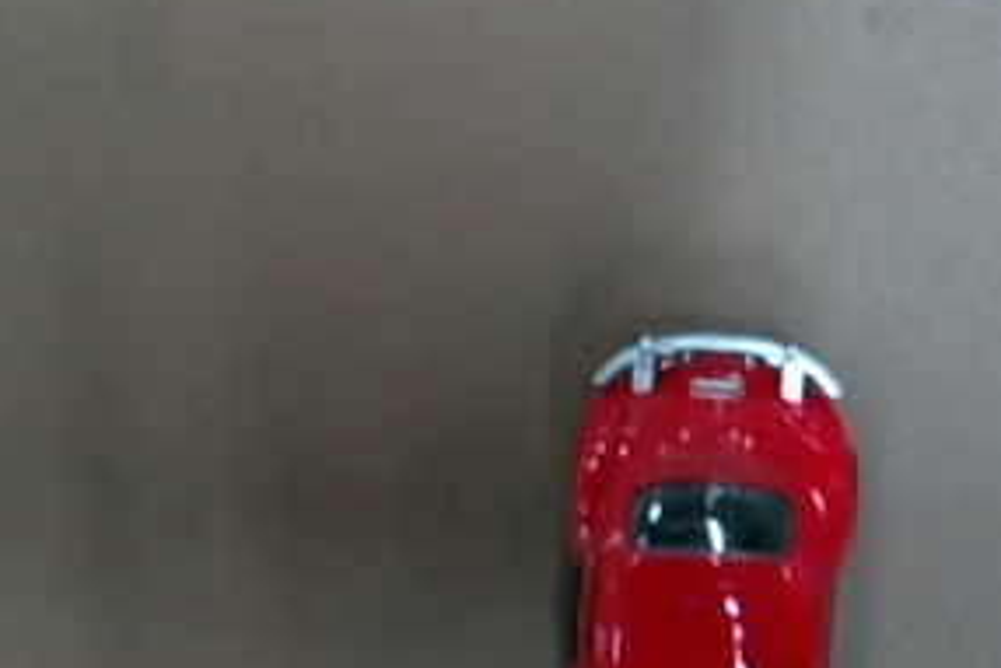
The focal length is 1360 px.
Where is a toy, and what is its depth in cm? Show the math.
Position in the image: (712, 508)
Opposite edges: (571, 655), (827, 666)
Apparent size = sqrt((827 - 571)^2 + (666 - 655)^2) = 256 px
True size: about 4.0 cm
Depth = focal length * true size / apparent size = 1360 * 4.0 / 256 = 21.2 cm
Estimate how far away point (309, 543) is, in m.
0.24
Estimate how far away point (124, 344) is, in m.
0.23
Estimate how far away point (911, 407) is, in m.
0.23
